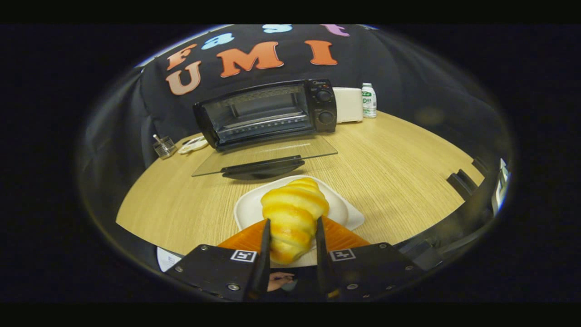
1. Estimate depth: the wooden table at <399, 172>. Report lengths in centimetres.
23.0
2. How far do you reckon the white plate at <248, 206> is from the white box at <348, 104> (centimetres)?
41.1
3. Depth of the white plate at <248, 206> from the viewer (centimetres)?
21.8
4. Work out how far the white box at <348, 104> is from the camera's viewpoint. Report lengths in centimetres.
38.8
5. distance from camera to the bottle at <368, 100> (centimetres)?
43.3
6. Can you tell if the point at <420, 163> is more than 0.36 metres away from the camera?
No
